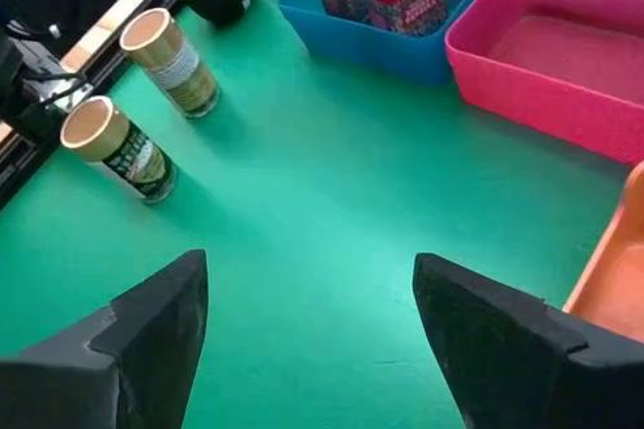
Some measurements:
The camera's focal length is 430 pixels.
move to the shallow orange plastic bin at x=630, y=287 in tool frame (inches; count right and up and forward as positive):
(+8.3, -3.5, +5.1)
